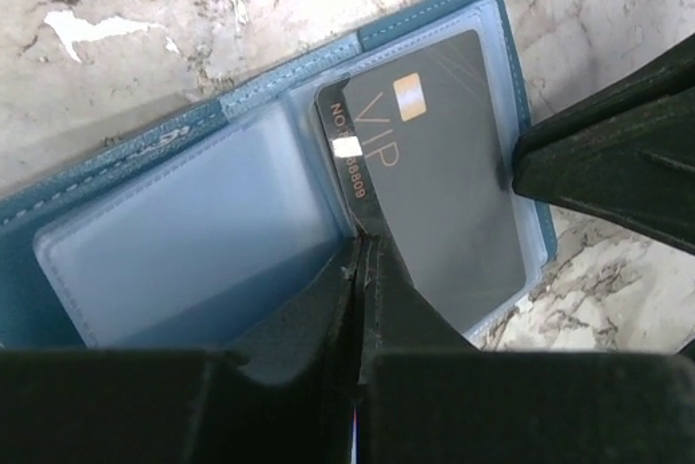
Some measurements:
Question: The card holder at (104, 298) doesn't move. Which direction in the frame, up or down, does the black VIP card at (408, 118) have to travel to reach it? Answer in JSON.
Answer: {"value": "down"}

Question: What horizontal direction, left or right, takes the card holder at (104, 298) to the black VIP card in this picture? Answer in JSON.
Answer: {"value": "right"}

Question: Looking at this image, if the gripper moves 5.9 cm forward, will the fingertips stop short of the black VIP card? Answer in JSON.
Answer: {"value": false}

